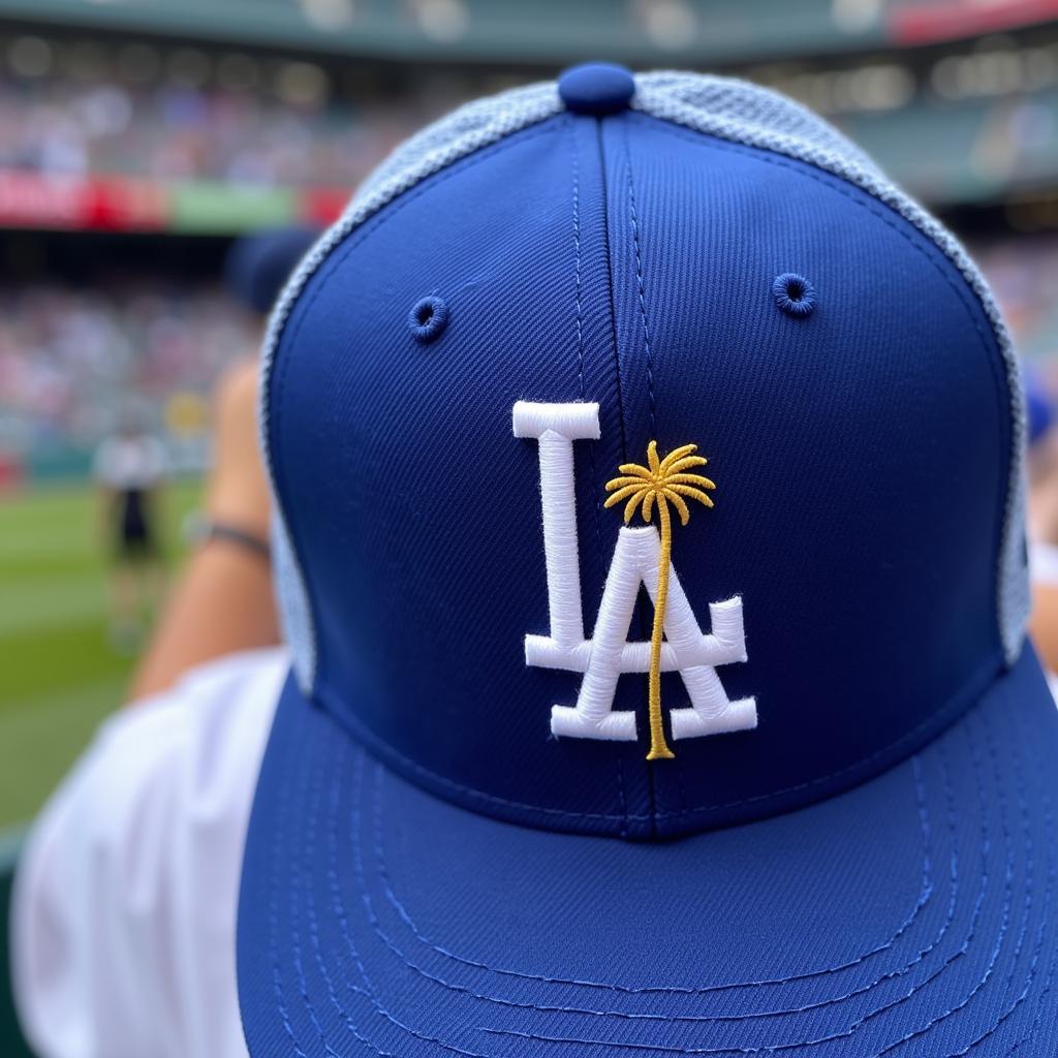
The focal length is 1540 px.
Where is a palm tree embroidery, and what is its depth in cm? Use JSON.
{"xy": [646, 498], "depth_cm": 32.3}
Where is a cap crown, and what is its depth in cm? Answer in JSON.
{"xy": [671, 370], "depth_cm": 32.2}
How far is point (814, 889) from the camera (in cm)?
33.7
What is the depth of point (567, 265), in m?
0.33
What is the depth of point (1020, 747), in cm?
36.3
